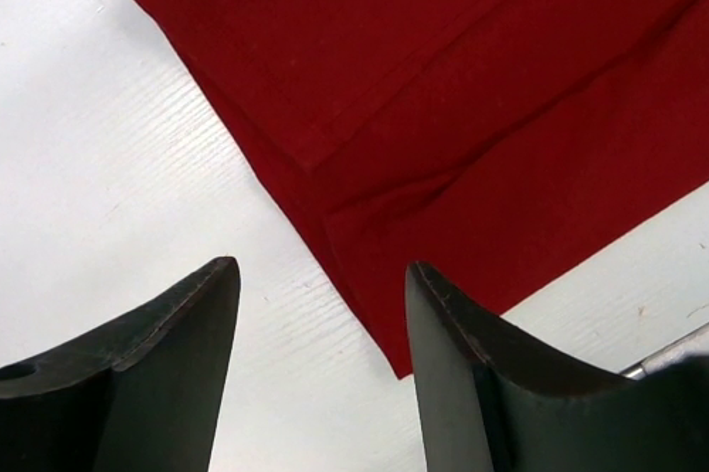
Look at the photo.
The left-right offset of the cloth at [471, 64] with respect to the end effector is 71 millimetres right.
Measured along the approach axis, the fingertips are short of the cloth at [471, 64] by 152 millimetres.
